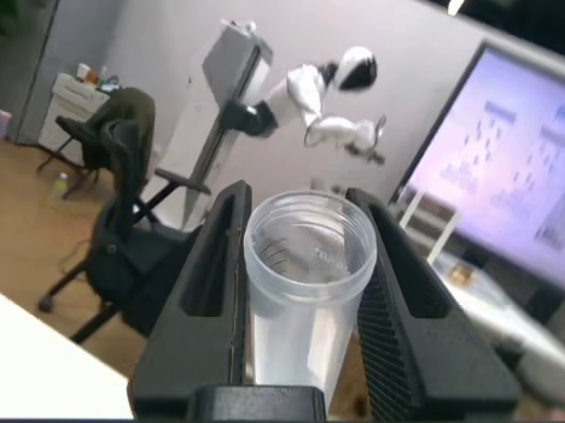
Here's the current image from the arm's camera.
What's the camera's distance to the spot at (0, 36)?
~106.2 inches.
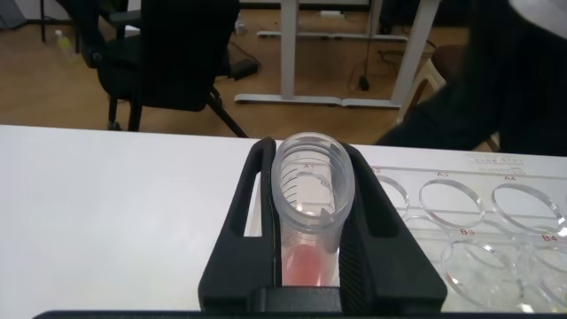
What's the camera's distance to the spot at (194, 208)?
~8.9 inches.
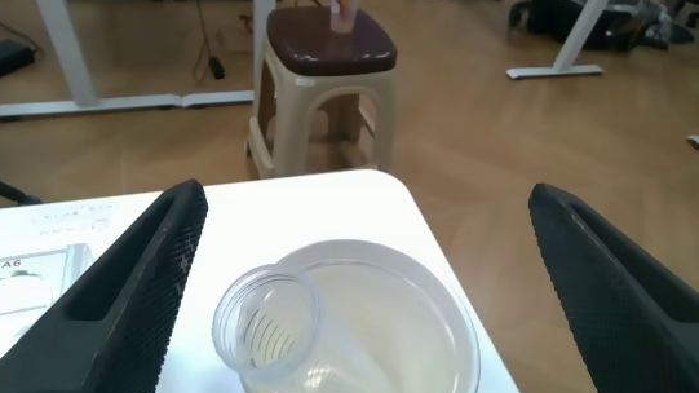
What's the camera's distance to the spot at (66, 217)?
~9.9 inches.
